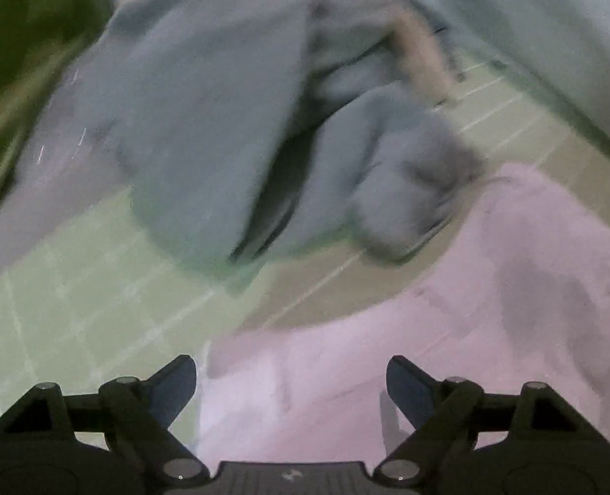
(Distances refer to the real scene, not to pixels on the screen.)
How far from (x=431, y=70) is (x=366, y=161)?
18.7 cm

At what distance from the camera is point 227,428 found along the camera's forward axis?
175mm

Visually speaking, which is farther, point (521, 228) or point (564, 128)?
point (564, 128)

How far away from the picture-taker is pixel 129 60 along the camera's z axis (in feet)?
0.575

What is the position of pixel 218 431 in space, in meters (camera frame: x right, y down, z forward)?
(-0.046, 0.098, 0.174)

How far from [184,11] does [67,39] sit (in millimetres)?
357

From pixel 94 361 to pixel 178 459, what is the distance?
0.176m

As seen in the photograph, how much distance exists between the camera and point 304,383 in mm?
191

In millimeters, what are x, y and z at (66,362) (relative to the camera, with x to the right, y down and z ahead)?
(-154, 73, 191)

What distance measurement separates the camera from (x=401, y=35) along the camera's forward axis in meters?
0.289

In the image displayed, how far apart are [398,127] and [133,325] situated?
0.718ft

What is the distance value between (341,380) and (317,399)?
0.056 feet

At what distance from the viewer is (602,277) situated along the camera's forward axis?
0.230m

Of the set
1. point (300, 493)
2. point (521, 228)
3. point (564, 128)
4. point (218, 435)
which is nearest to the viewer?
point (300, 493)

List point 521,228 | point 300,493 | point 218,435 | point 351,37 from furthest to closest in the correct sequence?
point 521,228
point 351,37
point 218,435
point 300,493

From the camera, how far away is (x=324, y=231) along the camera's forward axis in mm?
236

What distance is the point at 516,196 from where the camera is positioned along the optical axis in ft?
0.911

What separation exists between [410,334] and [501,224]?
126 millimetres

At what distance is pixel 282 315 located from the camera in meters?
0.214

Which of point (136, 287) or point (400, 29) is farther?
point (400, 29)

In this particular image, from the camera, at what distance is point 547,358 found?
0.195 m

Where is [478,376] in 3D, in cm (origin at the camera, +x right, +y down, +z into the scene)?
(10.5, 7.6, 19.1)

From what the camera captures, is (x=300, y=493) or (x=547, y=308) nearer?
(x=300, y=493)
